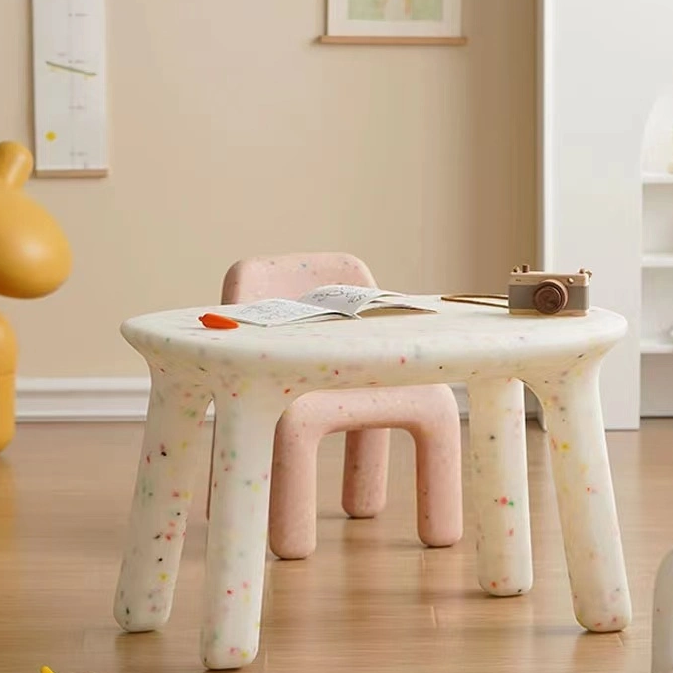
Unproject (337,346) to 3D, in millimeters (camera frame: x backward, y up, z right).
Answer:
(-3285, -12, 1)

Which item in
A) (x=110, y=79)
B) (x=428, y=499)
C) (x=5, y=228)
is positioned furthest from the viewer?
(x=110, y=79)

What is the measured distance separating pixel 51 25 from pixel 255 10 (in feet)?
1.75

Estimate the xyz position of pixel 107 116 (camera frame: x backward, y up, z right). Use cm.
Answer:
(-697, 58, -60)

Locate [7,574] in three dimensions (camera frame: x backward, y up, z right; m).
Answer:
(-4.34, -0.39, -0.54)

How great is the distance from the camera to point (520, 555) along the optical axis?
4.03 m

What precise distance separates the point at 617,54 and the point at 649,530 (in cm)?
208

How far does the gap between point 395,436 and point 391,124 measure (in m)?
0.91

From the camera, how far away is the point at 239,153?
7027 mm

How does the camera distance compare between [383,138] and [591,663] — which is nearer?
[591,663]

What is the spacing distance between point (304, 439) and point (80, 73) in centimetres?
270

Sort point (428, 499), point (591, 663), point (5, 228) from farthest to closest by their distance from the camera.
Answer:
1. point (5, 228)
2. point (428, 499)
3. point (591, 663)

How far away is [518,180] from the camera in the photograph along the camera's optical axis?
23.1ft

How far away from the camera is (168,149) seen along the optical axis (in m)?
7.02

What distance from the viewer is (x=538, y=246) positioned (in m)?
6.81

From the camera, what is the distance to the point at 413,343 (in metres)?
3.31

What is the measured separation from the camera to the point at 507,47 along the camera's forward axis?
6962mm

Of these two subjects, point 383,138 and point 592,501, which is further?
point 383,138

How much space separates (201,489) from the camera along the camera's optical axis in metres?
5.50

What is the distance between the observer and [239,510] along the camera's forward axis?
3368 mm

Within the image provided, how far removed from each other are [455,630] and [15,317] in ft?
11.4

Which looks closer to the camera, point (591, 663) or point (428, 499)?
point (591, 663)

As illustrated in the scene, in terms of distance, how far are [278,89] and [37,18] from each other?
0.66 meters
